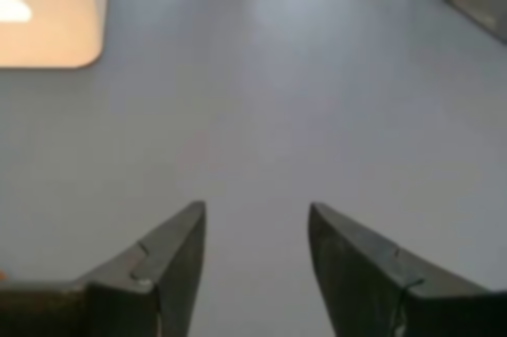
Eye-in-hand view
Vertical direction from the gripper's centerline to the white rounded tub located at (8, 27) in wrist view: up
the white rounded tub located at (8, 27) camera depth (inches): 9.0
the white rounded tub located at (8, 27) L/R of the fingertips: left
